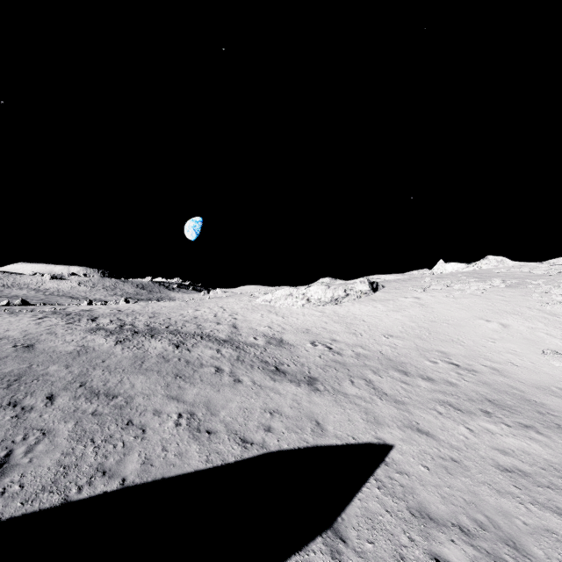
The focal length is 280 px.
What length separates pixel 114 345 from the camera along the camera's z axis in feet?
57.6

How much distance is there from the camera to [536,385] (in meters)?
14.5

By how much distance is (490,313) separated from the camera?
2398cm

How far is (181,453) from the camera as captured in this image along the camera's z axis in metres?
8.46

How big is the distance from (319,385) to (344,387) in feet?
4.17

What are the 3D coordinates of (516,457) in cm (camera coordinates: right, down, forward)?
(805, 601, 959)

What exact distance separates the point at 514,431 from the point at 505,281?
26.4 meters

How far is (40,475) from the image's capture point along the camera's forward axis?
707cm

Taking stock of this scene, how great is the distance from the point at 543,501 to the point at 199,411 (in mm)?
10867

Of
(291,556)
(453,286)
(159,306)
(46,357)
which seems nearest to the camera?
(291,556)

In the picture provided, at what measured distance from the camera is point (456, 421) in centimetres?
1154

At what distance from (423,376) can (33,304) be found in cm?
7063

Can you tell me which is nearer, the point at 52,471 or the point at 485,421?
the point at 52,471

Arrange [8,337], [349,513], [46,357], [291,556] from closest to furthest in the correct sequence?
1. [291,556]
2. [349,513]
3. [46,357]
4. [8,337]

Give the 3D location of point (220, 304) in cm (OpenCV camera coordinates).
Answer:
(-846, 327, 3950)

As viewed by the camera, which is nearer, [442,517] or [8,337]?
[442,517]

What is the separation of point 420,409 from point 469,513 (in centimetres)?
529

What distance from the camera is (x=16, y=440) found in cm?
813

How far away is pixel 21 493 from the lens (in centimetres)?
652

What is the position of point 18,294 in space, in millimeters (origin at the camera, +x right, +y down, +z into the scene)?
(-73939, 3827, 79000)

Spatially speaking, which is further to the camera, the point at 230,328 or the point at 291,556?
the point at 230,328

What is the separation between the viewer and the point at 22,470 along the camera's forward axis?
23.5 feet

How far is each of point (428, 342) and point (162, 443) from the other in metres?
18.6
